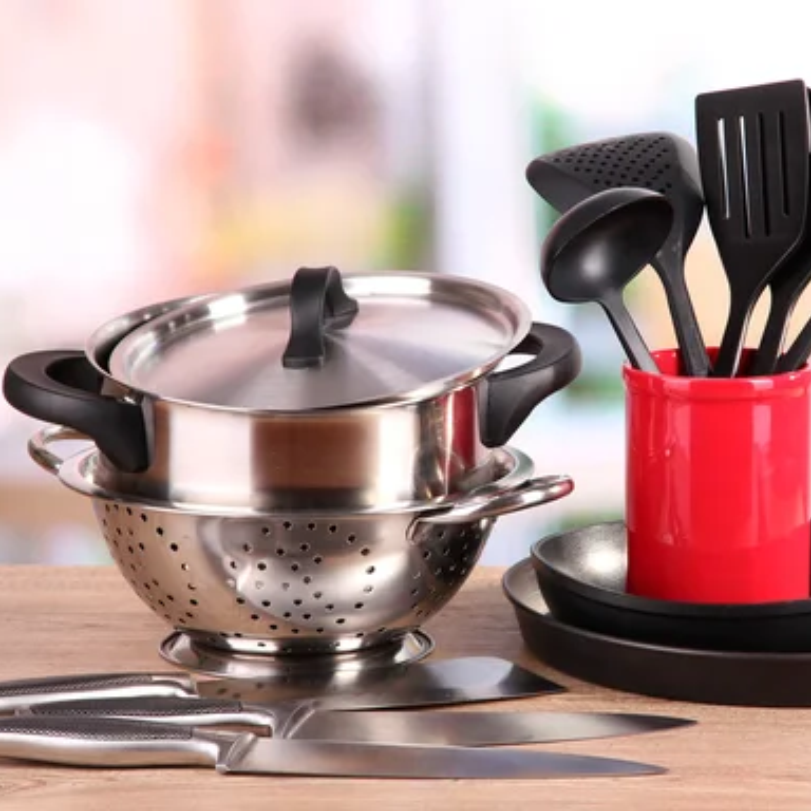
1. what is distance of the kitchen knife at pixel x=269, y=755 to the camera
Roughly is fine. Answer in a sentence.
Measured from the camera, the kitchen knife at pixel x=269, y=755 is 1.2 m away.
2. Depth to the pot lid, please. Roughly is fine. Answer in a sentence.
The depth of the pot lid is 1.3 m.
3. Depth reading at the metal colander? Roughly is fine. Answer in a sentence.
From where the picture was taken, the metal colander is about 1.3 m away.
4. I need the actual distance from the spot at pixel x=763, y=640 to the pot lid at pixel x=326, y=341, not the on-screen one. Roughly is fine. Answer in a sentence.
Between the spot at pixel x=763, y=640 and the pot lid at pixel x=326, y=341, the distance is 0.3 m.
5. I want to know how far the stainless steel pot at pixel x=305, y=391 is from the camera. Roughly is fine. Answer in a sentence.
Seen from the camera, the stainless steel pot at pixel x=305, y=391 lies at a depth of 1.3 m.
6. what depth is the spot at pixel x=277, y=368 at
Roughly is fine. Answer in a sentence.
Relative to the camera, the spot at pixel x=277, y=368 sits at a depth of 1.3 m.
